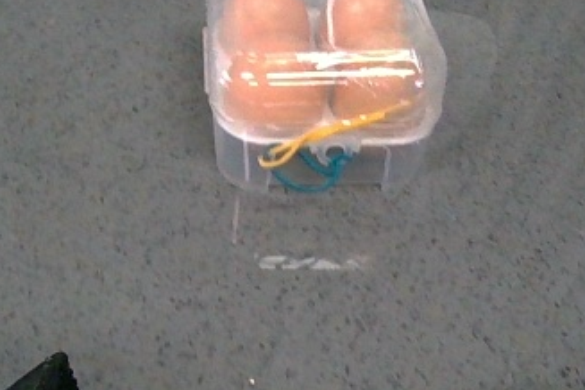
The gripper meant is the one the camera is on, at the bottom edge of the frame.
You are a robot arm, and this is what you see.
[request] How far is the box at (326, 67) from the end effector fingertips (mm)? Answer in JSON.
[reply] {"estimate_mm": 203}
